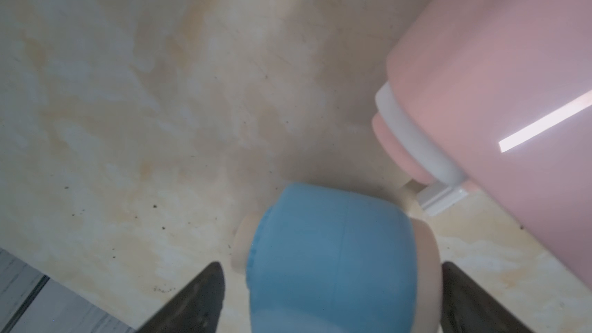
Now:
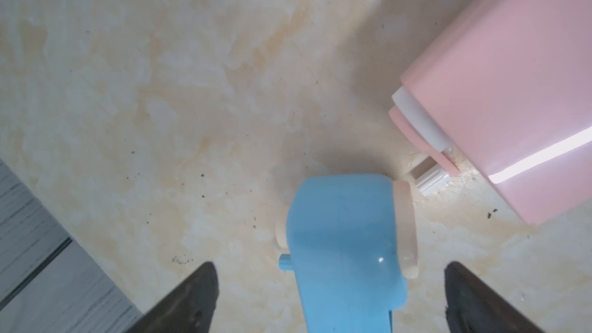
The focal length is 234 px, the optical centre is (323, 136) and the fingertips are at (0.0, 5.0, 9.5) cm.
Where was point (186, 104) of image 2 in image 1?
[105, 125]
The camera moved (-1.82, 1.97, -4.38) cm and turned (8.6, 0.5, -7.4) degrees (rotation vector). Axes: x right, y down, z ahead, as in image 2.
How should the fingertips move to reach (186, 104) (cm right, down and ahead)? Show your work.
In image 1: (105, 125)
Lens distortion: small
Without the rotation = (105, 125) rotated by (-8.6, -0.5, 7.4) degrees = (103, 132)
Parallax in x = 103 - 186 = -83 px
Pixels from centre = 103 - 323 = -220 px
Depth = (focal length × move right - pixels from centre × move ahead) / parallax = (234 × (-1.82) - (-220) × (-4.38)) / (-83) = (-425.88 - 963.6) / (-83) = -1389.48 / (-83) = 16.7 cm
Right of the camera = (x - centre x) × depth / focal length = (186 - 323) × 16.7 / 234 = -9.8 cm
Down from the camera = (y - centre y) × depth / focal length = (104 - 136) × 16.7 / 234 = -2.3 cm
Offset = (right, down, depth) - fingertips = (-9.8, -2.3, 16.7) - (0.0, 5.0, 9.5) = (-9.8, -7.3, 7.2) cm
Between the fingers? no
